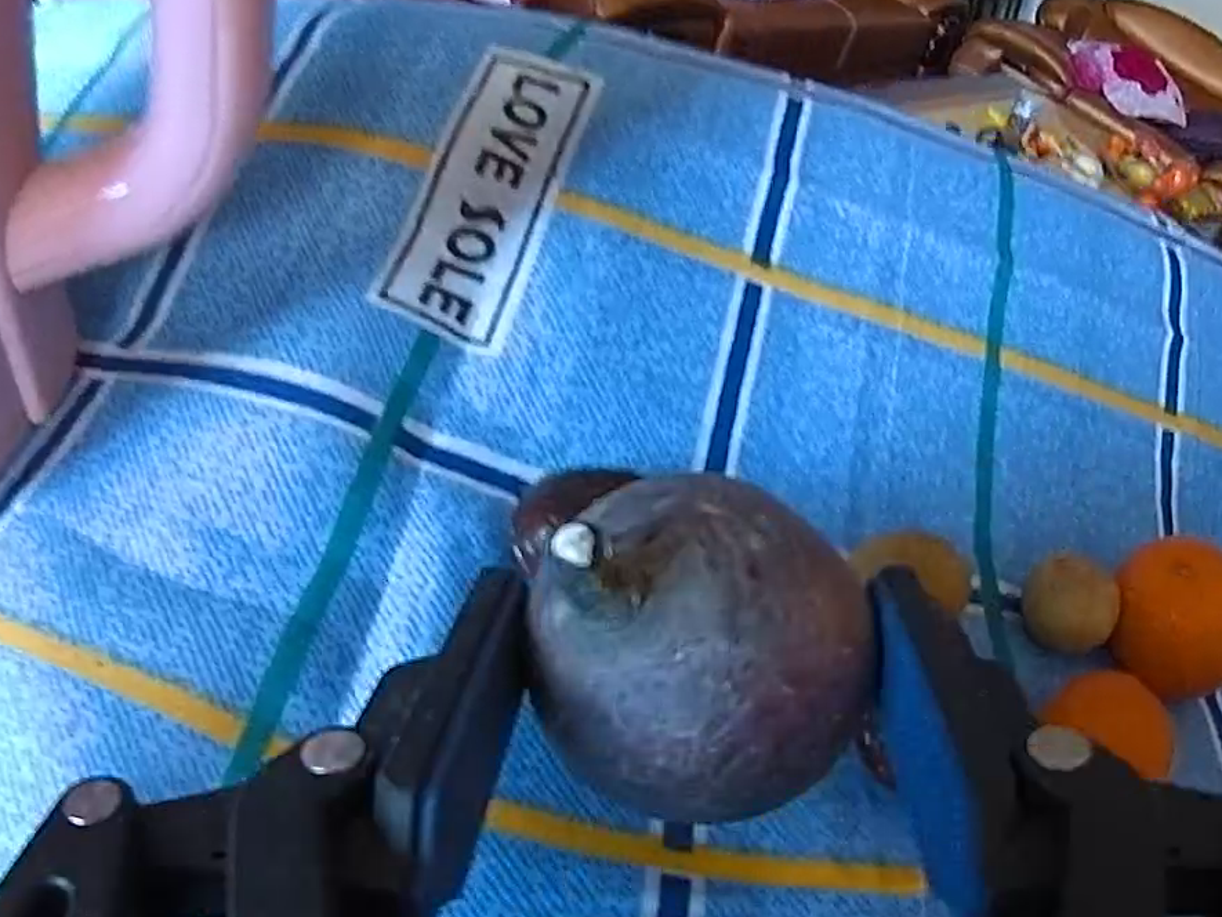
Width across the large purple passion fruit, please.
4.3 cm
Find the distance between the large purple passion fruit and the camera.
9.3 cm
